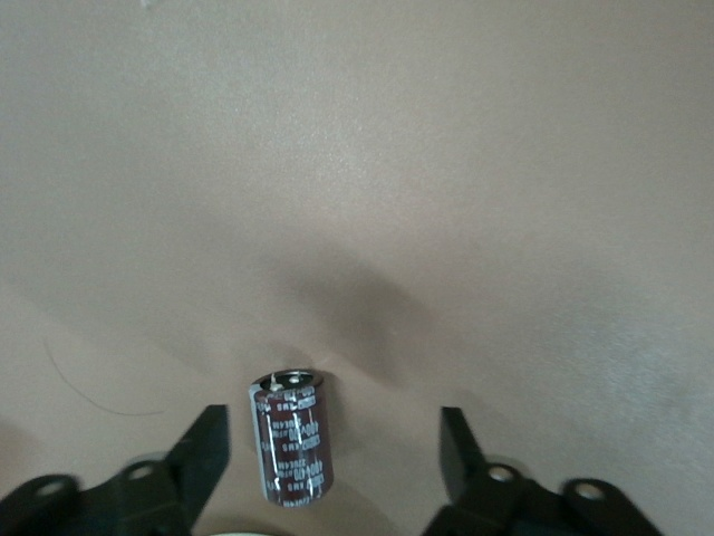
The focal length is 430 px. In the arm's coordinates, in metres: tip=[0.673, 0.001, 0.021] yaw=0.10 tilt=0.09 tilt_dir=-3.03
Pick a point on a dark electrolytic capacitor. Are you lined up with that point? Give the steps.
Dark electrolytic capacitor: at (288, 402)
Where the gripper would land: (342, 410)
Offset right in the picture ≈ -0.016 m
Offset up in the picture ≈ 0.014 m
Picture right, in the arm's axes = (cos(yaw), sin(yaw)) = (cos(0.10), sin(0.10)) = (0.995, 0.100)
Picture up, in the arm's axes = (-sin(yaw), cos(yaw)) = (-0.100, 0.995)
Move = offset right · picture right + offset up · picture up = -0.016 · (0.995, 0.100) + 0.014 · (-0.100, 0.995) = (-0.017, 0.012) m
Goal = tip + move = (0.673, 0.001) + (-0.017, 0.012) = (0.656, 0.013) m
Length of the move = √((-0.017)² + 0.012²) = 0.021 m
Lined up (within 0.02 m)? 0.021 ≥ 0.02, so no
